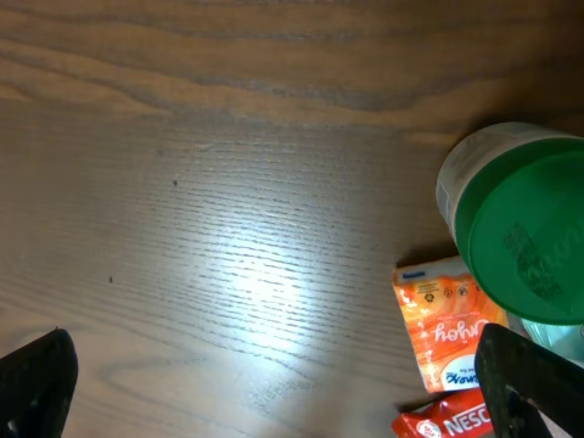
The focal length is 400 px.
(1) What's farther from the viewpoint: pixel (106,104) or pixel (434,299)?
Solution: pixel (106,104)
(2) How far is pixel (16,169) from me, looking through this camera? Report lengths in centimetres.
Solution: 27.8 centimeters
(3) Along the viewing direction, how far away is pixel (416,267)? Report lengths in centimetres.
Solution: 23.0 centimeters
